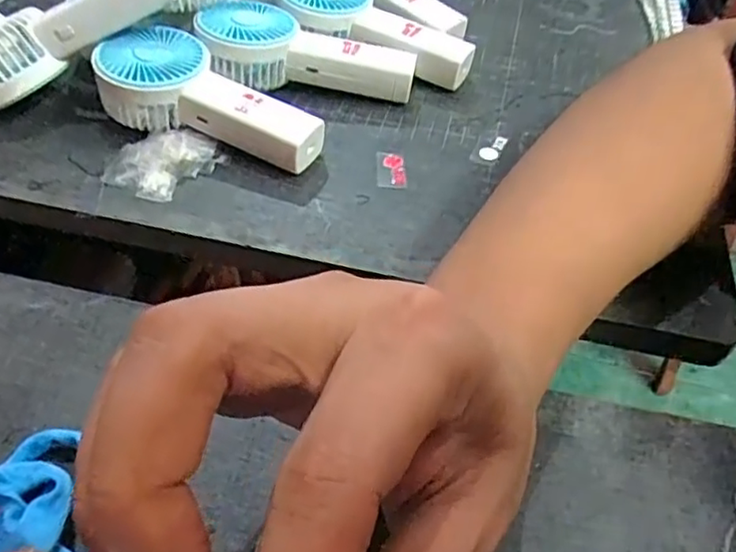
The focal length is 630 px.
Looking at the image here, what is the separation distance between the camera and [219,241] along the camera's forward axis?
31.8 cm

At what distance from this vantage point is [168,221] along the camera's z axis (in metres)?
0.32

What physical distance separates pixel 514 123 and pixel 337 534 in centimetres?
33.5

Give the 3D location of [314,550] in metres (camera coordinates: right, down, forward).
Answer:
(-0.009, 0.046, 0.105)

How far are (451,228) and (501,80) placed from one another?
0.15 metres

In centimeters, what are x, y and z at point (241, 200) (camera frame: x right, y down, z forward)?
(-6.8, -4.1, 33.7)

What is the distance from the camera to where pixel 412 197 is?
0.35 meters

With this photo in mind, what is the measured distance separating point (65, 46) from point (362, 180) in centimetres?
18.7

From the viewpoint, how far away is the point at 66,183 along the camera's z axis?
341mm

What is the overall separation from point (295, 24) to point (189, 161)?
12.4 centimetres

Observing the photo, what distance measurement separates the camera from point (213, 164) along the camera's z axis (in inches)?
14.07

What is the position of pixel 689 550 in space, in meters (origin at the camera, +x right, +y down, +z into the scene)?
(0.113, 0.097, 0.224)

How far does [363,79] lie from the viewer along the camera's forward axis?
0.39 m

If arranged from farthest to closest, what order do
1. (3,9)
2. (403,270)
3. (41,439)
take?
(3,9)
(403,270)
(41,439)

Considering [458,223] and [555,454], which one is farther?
[458,223]

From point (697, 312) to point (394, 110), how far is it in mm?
210

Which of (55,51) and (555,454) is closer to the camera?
(555,454)

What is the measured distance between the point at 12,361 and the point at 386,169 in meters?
0.21

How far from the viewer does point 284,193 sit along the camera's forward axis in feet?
1.13

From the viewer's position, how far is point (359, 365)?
0.412 ft

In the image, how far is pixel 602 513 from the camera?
9.09 inches

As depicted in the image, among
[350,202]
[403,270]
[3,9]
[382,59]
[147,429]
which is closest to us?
[147,429]

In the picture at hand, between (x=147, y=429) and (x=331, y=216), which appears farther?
(x=331, y=216)
